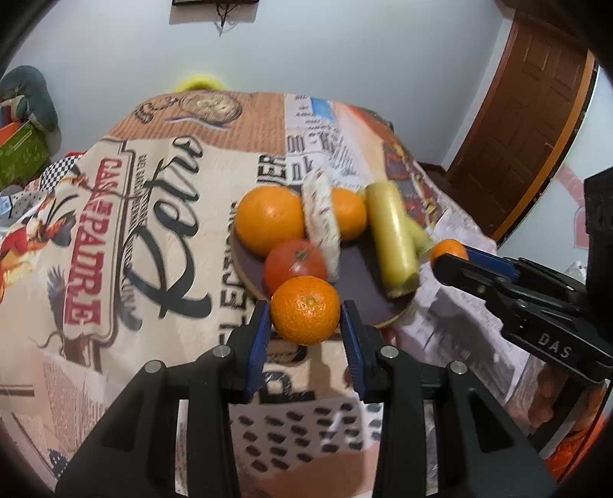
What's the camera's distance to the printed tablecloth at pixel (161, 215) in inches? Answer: About 8.2 inches from the camera.
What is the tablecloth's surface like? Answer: It is printed with lettering, pictures and patches of different patterns.
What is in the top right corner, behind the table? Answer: It is a brown door.
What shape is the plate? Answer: Round.
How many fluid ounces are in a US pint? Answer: There are 16 US fluid ounces in a US pint.
